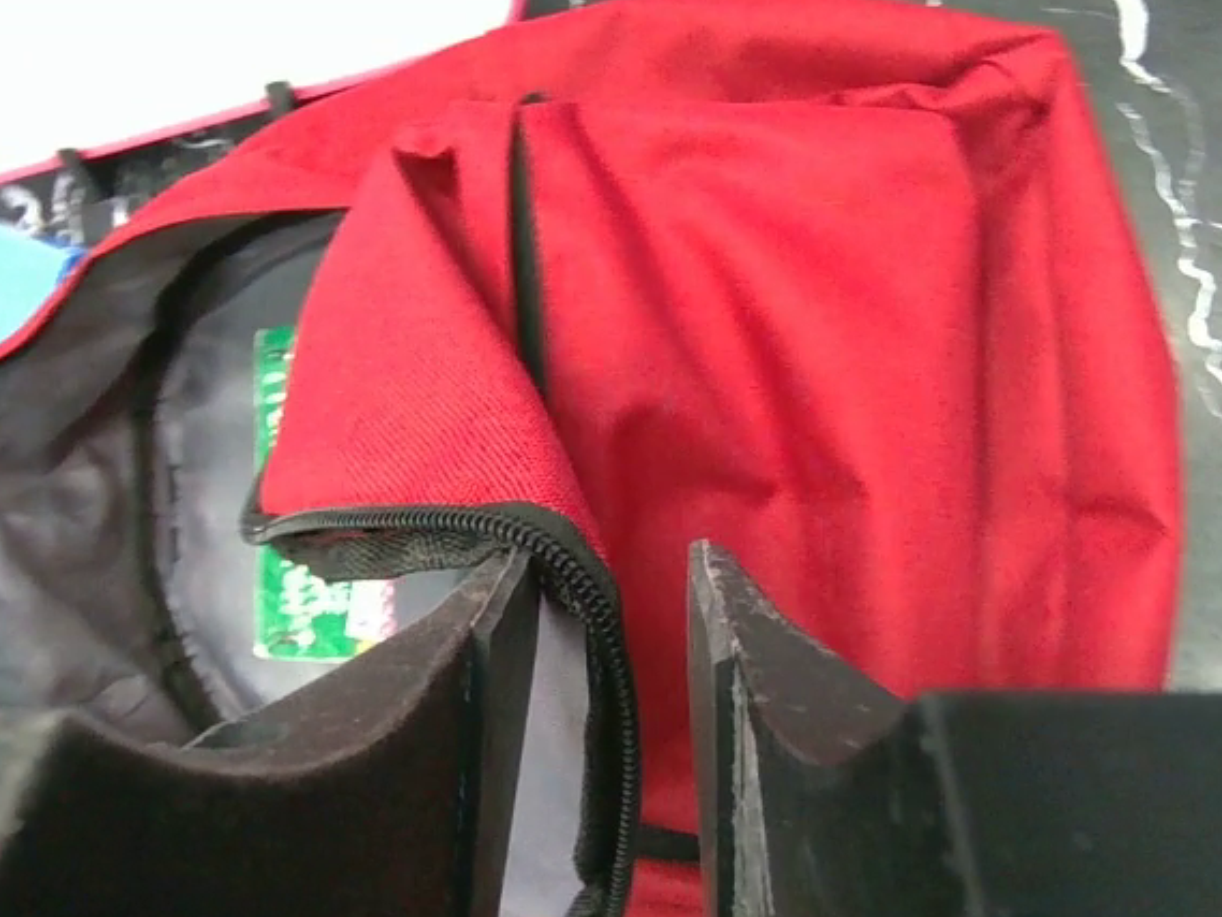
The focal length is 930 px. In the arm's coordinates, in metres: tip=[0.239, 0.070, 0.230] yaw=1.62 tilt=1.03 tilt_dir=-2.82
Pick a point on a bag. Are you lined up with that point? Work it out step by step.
Bag: pixel (690, 258)
Where the gripper would land if lowered straight down: (827, 557)
Offset right in the picture ≈ -0.040 m
Offset up in the picture ≈ 0.097 m
Picture right, in the arm's axes = (cos(yaw), sin(yaw)) = (cos(1.62), sin(1.62)) = (-0.049, 0.999)
Picture up, in the arm's axes = (-sin(yaw), cos(yaw)) = (-0.999, -0.049)
Move = offset right × picture right + offset up × picture up = -0.040 × (-0.049, 0.999) + 0.097 × (-0.999, -0.049) = (-0.095, -0.045) m
New position = tip + move = (0.239, 0.070) + (-0.095, -0.045) = (0.144, 0.025) m
Length of the move = √((-0.095)² + (-0.045)²) = 0.105 m
Lined up (within 0.02 m)? 0.105 ≥ 0.02, so no
